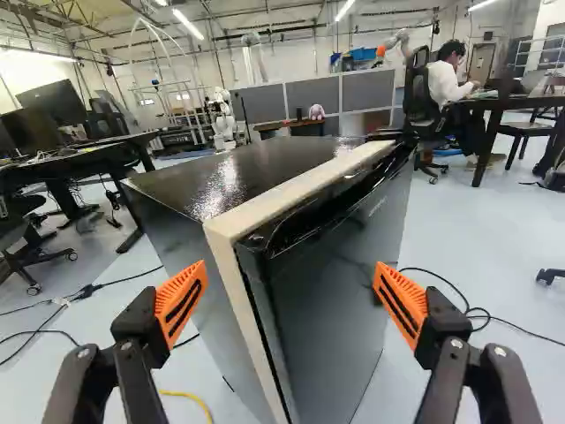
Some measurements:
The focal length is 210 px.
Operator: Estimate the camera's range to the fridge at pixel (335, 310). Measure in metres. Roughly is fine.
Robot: approx. 0.31 metres
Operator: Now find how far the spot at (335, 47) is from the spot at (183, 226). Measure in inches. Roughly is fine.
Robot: approx. 314 inches
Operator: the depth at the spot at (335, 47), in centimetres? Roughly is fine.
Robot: approx. 616 centimetres
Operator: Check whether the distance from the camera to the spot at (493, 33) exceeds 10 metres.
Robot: nope
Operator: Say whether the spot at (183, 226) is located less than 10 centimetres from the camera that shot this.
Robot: nope
